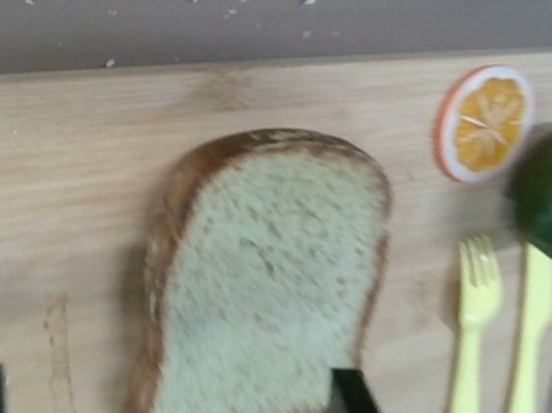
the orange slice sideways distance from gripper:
142 mm right.
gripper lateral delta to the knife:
197 mm right.
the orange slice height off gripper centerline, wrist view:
64 mm up.
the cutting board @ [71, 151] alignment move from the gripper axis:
41 mm left / 53 mm up.
